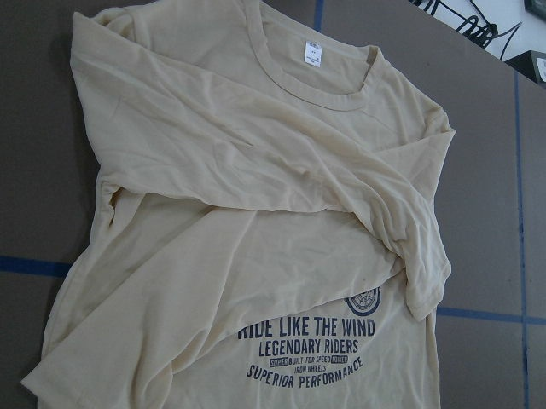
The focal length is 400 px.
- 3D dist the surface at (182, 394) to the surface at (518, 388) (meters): 0.478
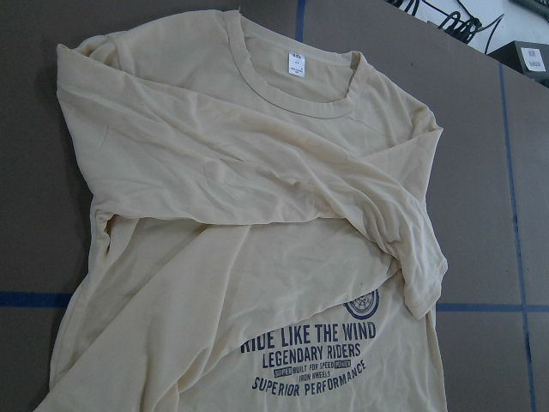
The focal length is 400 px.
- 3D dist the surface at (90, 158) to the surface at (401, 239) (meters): 0.324
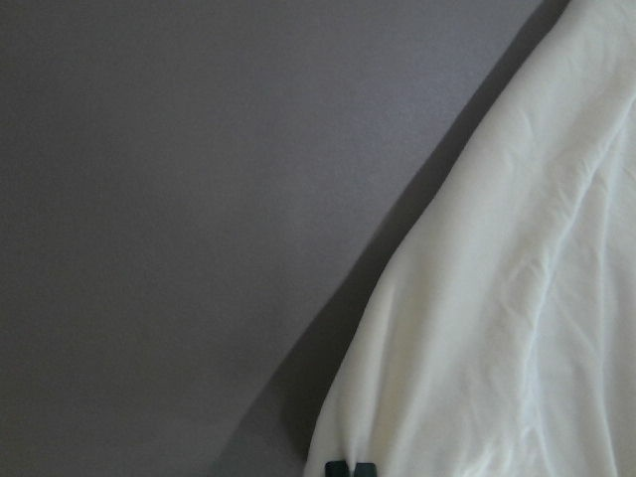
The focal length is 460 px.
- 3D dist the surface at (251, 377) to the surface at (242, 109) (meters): 0.096
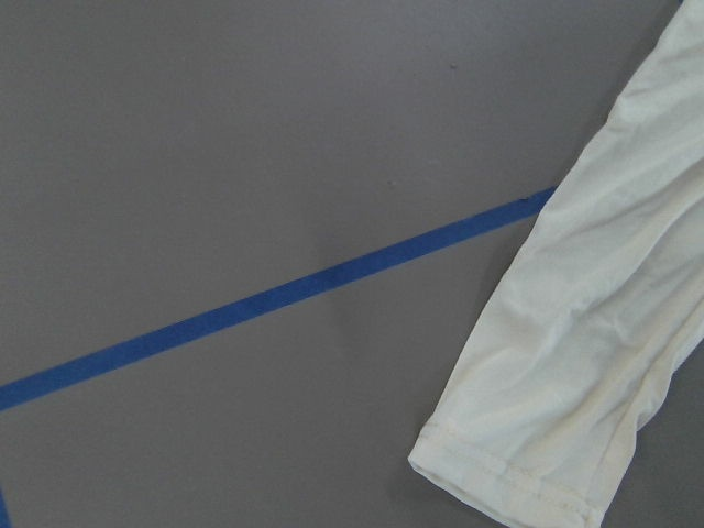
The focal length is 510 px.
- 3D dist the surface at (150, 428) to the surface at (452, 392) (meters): 0.132
